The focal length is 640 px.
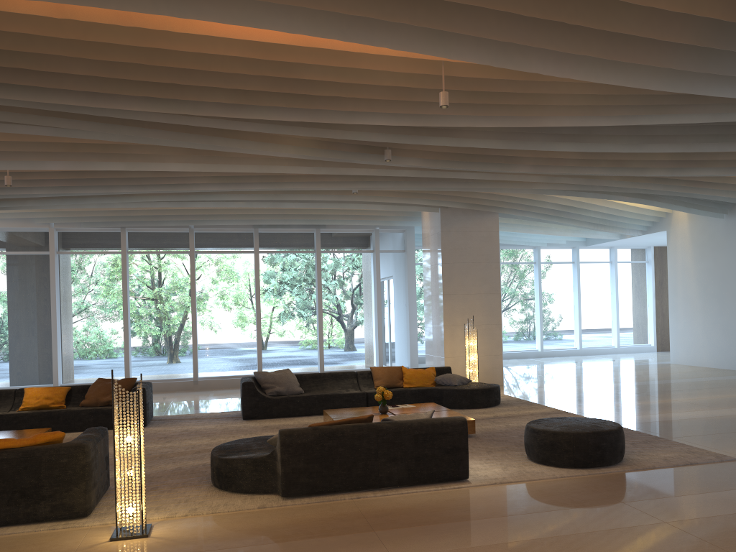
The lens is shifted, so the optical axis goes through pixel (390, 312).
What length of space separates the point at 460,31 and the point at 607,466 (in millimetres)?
4106

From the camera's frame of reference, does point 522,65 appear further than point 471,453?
No

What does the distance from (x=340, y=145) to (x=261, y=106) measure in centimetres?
175

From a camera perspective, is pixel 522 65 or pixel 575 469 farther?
pixel 575 469

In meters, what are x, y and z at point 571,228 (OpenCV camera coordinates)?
(4.92, -2.29, 17.26)

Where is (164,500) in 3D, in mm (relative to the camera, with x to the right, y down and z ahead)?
(-1899, 1584, 5377)

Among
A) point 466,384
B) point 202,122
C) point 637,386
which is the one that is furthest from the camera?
point 637,386

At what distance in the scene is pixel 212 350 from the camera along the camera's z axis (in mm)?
14103

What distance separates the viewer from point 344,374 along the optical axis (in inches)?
414

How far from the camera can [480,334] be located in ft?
42.1

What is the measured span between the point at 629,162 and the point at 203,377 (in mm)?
9611

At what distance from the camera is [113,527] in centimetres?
475

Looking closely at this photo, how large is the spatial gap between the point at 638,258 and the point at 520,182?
12.5m

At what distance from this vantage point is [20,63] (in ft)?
17.4

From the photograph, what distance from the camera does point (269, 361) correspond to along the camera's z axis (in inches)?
567

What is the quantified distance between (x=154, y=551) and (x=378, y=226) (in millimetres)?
11265

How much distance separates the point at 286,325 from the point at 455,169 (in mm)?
6576

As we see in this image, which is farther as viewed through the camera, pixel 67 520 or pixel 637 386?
pixel 637 386

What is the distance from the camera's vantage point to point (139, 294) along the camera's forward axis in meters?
13.7

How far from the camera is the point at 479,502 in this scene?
511cm

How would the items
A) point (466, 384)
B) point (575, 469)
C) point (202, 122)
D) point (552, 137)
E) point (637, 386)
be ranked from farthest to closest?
1. point (637, 386)
2. point (466, 384)
3. point (552, 137)
4. point (202, 122)
5. point (575, 469)

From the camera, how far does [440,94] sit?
609cm

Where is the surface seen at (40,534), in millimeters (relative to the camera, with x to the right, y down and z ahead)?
(-2549, 1616, 4649)
